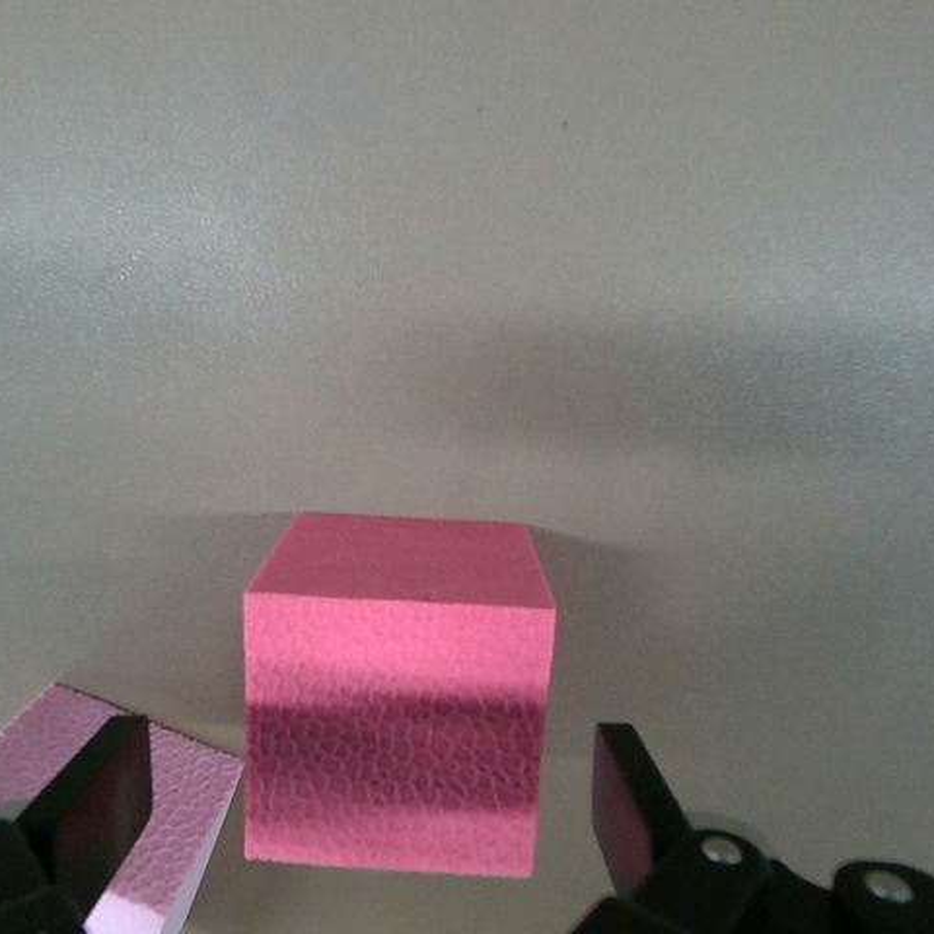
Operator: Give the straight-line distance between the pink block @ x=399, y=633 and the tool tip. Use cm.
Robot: 3.6 cm
